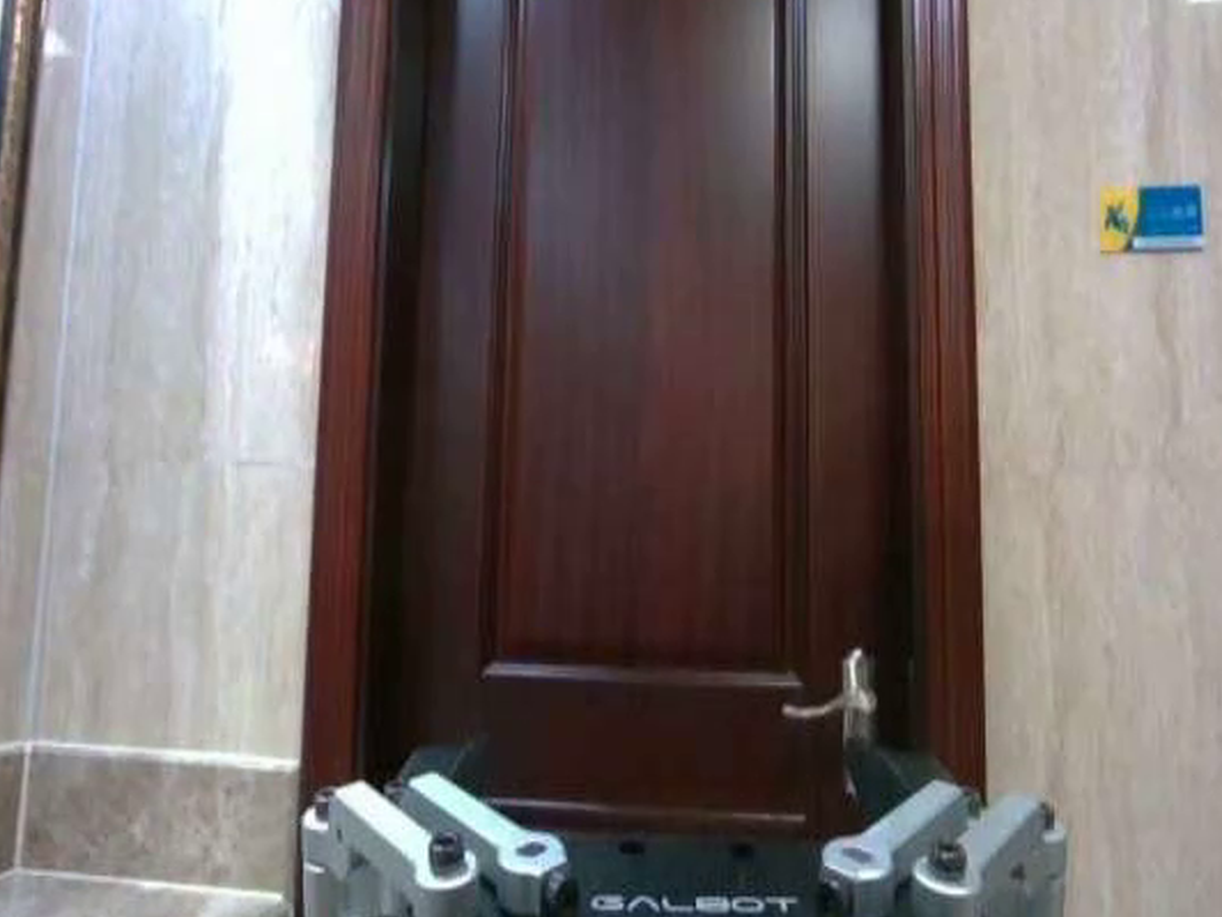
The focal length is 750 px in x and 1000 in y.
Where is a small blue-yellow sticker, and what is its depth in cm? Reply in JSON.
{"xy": [1161, 217], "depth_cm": 89.2}
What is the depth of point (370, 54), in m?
0.977
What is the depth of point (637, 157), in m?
1.058
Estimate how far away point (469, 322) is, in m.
1.053
